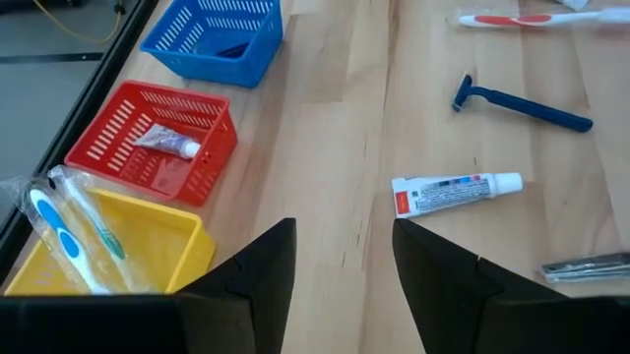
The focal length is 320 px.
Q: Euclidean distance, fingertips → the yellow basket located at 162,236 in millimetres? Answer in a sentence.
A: From the fingertips, the distance to the yellow basket comes to 270 mm.
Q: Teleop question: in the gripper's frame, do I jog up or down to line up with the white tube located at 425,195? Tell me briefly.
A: Shift down.
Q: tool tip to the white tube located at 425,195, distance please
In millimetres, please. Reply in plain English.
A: Straight-line range from the fingertips to the white tube located at 425,195: 181 mm.
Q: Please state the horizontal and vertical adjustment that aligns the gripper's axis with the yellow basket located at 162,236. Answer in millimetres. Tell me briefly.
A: You'd move 167 mm left and 107 mm down.
